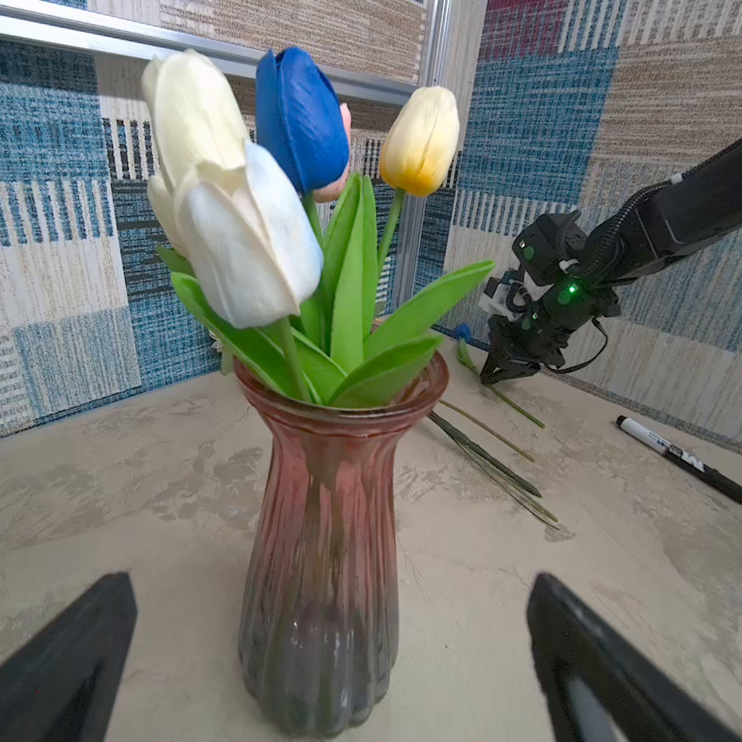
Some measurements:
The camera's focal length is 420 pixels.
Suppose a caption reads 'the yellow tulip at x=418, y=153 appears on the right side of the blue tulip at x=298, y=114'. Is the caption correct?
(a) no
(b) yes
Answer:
(b) yes
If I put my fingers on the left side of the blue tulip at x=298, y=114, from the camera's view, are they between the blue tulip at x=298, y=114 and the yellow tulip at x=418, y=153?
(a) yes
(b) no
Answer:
(b) no
